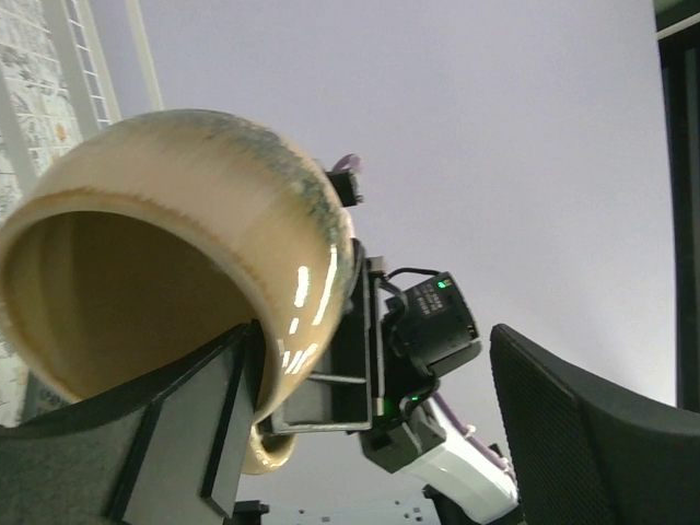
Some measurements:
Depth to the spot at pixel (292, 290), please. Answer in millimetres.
I'd say 129 millimetres.
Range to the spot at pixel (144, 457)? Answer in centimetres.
7.7 centimetres.
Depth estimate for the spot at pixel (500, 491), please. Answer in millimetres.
I'd estimate 455 millimetres.
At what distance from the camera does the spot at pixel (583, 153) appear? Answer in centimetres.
Maybe 81.3 centimetres.
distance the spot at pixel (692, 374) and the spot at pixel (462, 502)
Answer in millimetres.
2451 millimetres
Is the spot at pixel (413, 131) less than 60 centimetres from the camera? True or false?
False.
